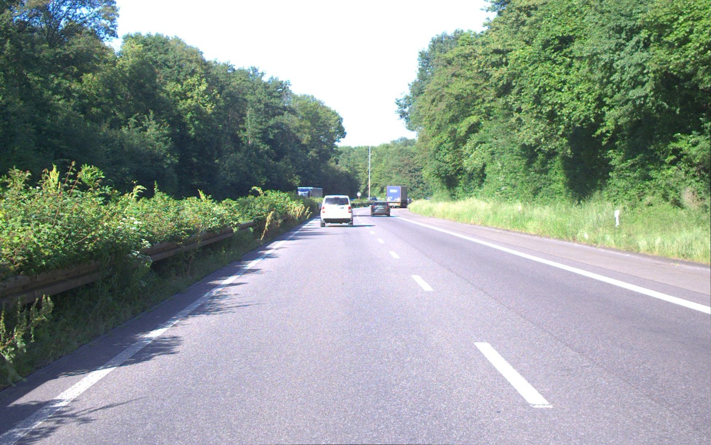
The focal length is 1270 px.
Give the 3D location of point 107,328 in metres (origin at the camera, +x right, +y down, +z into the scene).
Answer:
(-2.75, 1.23, 14.17)

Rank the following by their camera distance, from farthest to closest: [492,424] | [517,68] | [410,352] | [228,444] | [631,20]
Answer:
[517,68], [631,20], [410,352], [492,424], [228,444]

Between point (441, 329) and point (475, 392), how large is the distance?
4.65m

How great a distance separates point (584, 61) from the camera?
5256 cm

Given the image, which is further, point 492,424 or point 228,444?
point 492,424

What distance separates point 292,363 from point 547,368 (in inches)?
90.4

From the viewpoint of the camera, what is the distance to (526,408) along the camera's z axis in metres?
9.15

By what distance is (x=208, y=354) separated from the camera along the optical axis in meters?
12.1

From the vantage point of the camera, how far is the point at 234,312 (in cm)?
1648

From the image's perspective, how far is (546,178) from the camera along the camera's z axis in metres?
75.9

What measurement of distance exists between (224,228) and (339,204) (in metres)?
40.2

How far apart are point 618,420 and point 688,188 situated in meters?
36.7

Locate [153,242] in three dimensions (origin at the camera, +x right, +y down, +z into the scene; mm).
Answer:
(-2726, 329, 17355)

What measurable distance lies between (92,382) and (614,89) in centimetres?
4195

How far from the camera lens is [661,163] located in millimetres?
47185

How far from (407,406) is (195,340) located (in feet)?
14.9

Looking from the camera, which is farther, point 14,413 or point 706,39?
point 706,39

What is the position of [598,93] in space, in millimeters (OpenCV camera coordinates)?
(9740, -4891, 50312)

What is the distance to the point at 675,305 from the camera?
1795 centimetres

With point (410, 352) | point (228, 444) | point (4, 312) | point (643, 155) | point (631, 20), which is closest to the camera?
point (228, 444)

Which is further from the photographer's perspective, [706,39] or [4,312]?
[706,39]

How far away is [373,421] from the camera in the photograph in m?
8.63

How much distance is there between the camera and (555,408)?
9.20 metres
